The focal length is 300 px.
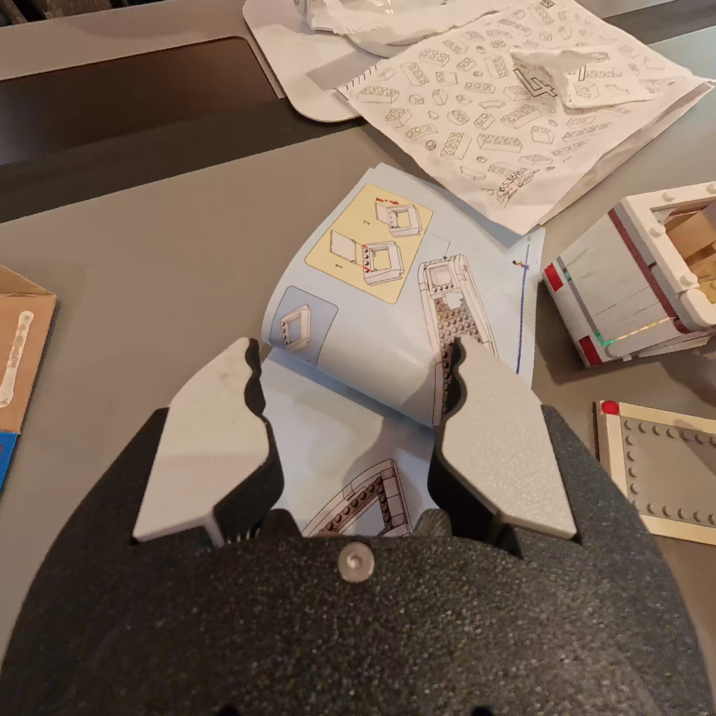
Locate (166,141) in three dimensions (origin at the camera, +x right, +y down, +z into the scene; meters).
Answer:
(-0.136, -0.154, 0.214)

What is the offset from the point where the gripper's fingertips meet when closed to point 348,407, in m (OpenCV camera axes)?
(-0.004, 0.036, 0.017)

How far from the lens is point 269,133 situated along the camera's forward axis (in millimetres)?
222

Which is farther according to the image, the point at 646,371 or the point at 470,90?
the point at 470,90

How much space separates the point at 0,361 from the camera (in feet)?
0.512

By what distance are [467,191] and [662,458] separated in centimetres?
19.1

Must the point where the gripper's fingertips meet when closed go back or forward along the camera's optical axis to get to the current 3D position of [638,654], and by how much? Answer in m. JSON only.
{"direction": "back", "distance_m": 0.101}

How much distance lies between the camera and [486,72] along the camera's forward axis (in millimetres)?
239

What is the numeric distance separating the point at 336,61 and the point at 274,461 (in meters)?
0.318

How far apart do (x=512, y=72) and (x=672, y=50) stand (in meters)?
0.188

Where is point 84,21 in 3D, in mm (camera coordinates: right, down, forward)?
(-223, -275, 245)

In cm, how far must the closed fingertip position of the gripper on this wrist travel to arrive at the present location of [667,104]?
28.1

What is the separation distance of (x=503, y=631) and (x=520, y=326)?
0.140 meters

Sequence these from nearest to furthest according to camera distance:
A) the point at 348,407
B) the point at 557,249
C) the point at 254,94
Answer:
the point at 348,407, the point at 557,249, the point at 254,94

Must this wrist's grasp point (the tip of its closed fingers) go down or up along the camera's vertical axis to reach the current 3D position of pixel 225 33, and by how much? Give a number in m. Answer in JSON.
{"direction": "up", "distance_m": 0.264}

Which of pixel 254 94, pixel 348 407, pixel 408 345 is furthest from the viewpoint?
pixel 254 94

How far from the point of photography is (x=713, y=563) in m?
0.152

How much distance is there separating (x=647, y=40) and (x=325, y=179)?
0.355 m

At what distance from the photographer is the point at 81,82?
0.739ft

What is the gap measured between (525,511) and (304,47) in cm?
35.1

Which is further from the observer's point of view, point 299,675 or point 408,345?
point 408,345

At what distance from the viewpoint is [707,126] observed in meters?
0.254

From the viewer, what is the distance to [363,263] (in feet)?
0.484

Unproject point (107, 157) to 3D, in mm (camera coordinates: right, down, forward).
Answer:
(-172, -137, 206)

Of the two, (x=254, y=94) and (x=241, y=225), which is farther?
(x=254, y=94)

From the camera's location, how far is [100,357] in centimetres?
16.5

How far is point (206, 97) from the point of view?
0.751 ft
